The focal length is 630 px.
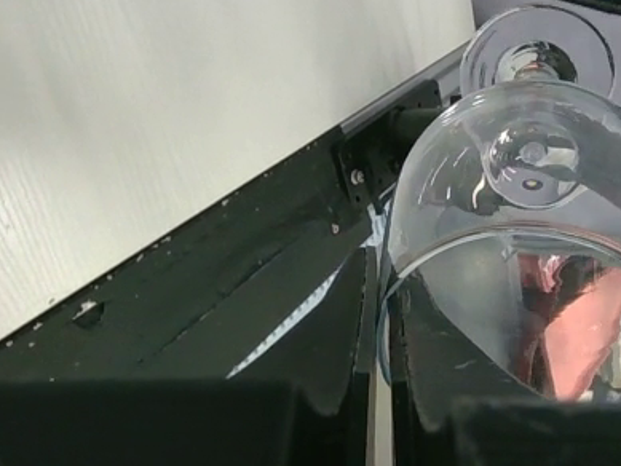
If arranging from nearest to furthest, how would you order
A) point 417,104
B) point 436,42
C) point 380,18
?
point 380,18, point 417,104, point 436,42

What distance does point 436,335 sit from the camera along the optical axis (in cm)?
9.4

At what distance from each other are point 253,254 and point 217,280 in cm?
3.8

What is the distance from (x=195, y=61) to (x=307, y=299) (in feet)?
0.705

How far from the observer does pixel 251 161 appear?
0.468m

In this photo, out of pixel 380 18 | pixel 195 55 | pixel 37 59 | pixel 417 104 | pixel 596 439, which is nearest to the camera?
pixel 596 439

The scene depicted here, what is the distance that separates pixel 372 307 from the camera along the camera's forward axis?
0.109 metres

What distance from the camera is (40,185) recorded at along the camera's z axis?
0.346 metres

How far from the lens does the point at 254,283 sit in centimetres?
47.5

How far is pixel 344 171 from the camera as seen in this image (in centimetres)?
54.5

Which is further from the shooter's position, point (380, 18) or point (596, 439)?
point (380, 18)

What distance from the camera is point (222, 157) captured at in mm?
444

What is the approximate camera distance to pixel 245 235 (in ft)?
1.528

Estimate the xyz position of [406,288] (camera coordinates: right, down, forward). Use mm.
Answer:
(18, 10, 118)

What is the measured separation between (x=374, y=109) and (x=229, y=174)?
19.2 centimetres

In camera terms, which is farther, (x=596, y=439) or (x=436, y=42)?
(x=436, y=42)

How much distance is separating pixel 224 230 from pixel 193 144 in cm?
6.5

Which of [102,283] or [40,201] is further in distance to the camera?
[102,283]

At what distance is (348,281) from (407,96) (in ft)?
1.725

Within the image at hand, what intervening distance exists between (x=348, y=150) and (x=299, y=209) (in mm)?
78

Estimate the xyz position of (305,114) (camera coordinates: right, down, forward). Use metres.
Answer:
(-0.003, -0.098, 0.512)

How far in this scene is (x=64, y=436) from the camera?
0.114 ft

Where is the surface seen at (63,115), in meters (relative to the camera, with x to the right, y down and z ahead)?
(-0.134, -0.064, 0.351)
